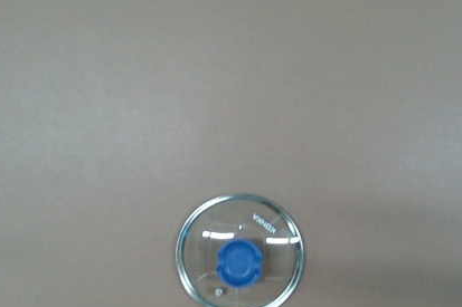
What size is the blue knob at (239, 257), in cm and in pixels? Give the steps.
Physical size ≈ 6.0 cm
Endpoints: (239, 239), (239, 287)
Size in the image = 287 − 239 = 48 px
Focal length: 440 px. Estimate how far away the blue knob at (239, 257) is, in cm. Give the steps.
Distance from the camera = focal length × physical size / size in the image = 440 × 6.0 / 48 = 55.0 cm
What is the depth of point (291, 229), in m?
0.588
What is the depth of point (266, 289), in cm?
59.7
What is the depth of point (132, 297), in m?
0.602
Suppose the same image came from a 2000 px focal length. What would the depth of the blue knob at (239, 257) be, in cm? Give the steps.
Distance from the camera = focal length × physical size / size in the image = 2000 × 6.0 / 48 = 250.0 cm
